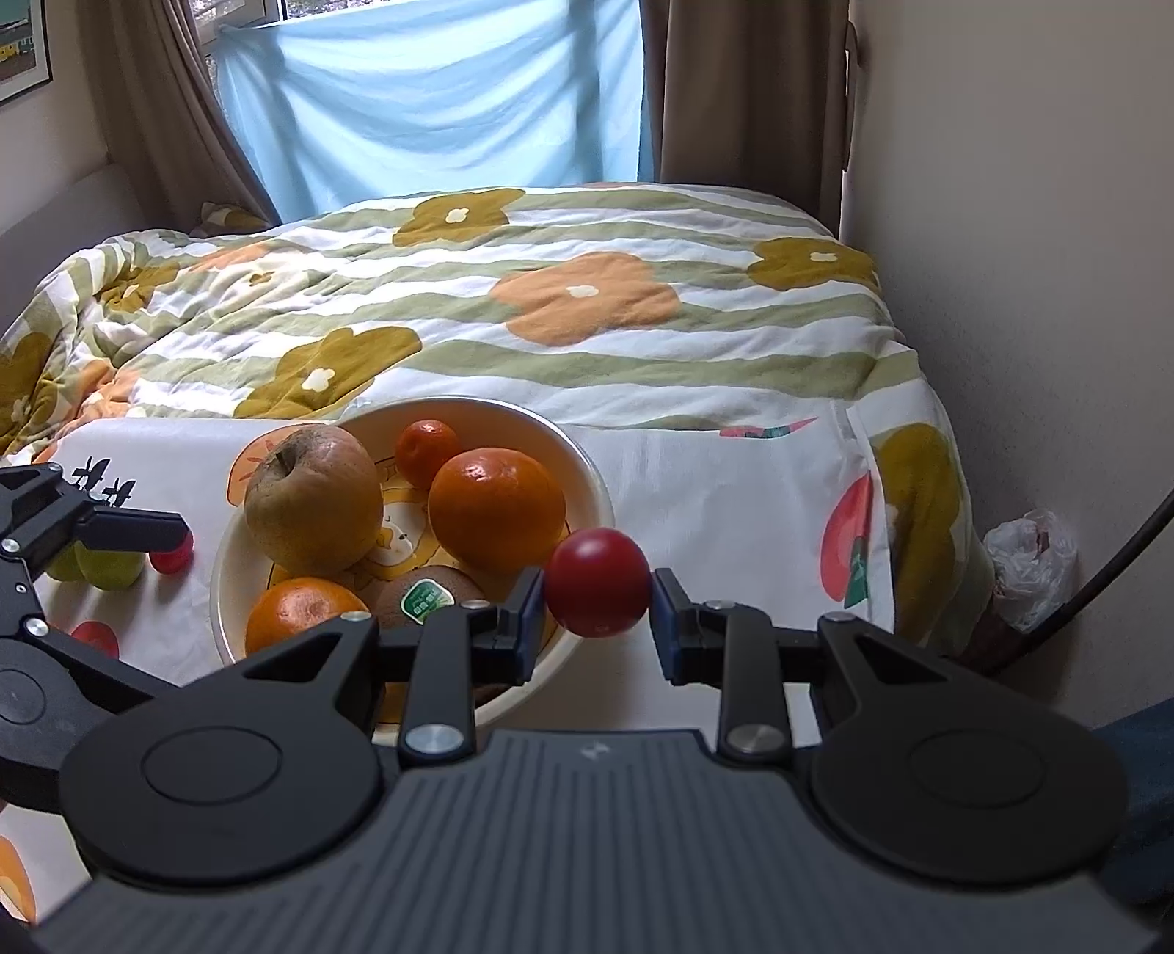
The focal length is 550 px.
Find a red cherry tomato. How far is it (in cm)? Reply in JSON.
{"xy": [598, 583], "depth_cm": 13.1}
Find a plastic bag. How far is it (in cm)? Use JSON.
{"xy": [1030, 558], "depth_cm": 51.8}
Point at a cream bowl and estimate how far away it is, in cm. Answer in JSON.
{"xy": [587, 469], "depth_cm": 26.2}
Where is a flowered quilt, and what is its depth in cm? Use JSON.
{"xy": [550, 309], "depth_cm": 79.2}
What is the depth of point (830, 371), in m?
0.636
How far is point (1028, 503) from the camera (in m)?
0.599
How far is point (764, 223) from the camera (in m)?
1.020
